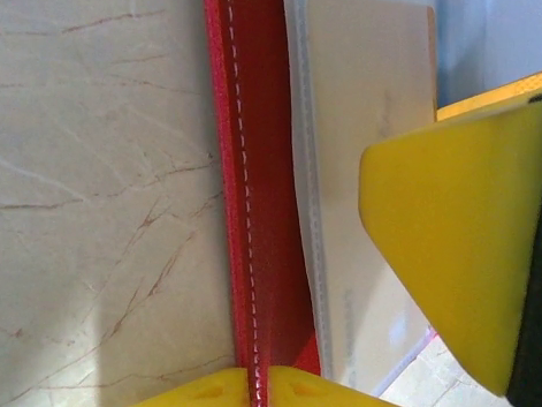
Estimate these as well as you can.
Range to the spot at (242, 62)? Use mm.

Estimated at 81 mm.

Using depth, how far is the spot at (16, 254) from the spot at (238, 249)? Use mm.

I'd say 38 mm.

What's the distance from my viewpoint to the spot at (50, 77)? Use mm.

Somewhere near 64 mm.

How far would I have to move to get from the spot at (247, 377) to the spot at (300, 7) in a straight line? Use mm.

Roughly 68 mm.

